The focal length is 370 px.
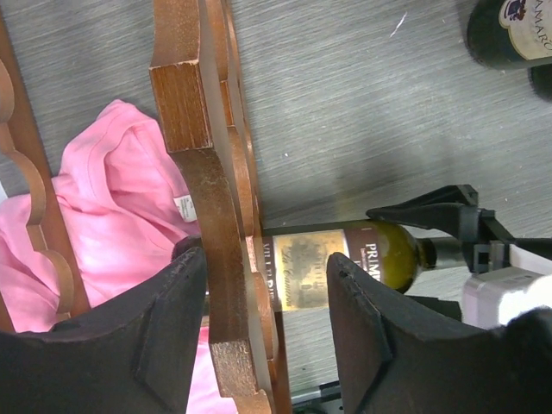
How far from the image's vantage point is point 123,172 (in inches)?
13.78

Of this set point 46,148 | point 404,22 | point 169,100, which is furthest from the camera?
point 46,148

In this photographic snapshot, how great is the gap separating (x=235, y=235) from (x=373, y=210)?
0.210 m

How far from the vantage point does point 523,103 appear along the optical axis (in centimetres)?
37.2

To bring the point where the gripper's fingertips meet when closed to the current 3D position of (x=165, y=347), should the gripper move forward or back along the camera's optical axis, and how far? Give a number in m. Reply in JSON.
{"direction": "back", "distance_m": 0.060}

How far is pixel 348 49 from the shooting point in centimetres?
35.4

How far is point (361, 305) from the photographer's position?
8.7 centimetres

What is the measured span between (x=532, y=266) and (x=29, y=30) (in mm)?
440

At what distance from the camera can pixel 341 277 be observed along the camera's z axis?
0.112 meters

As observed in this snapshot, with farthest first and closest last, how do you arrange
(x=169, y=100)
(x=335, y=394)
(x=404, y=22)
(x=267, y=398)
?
(x=335, y=394), (x=404, y=22), (x=267, y=398), (x=169, y=100)

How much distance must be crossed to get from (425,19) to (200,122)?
322 millimetres

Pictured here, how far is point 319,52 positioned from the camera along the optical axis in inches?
13.95

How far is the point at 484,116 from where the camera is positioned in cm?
37.5

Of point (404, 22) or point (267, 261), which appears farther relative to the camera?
point (404, 22)

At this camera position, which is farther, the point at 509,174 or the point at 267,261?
the point at 509,174

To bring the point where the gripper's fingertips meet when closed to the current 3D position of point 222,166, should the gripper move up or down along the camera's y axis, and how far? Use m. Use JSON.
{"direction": "up", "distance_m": 0.033}

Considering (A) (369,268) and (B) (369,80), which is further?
(B) (369,80)

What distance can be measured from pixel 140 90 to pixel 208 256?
27.2cm

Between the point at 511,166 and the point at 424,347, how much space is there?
1.353 feet

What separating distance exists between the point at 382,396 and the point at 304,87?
1.082 ft

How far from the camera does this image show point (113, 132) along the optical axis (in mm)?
345

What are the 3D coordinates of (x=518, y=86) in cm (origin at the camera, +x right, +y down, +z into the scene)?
(23.9, -11.9, 36.8)

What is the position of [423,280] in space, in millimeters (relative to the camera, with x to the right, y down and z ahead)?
(168, 84, 425)

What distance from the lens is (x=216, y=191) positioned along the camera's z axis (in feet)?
0.451

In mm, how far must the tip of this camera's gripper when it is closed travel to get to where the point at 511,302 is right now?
120

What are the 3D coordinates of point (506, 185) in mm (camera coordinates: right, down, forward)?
(245, -23, 396)

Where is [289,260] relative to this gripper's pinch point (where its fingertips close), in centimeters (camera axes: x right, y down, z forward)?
(1.5, 2.4, 15.0)
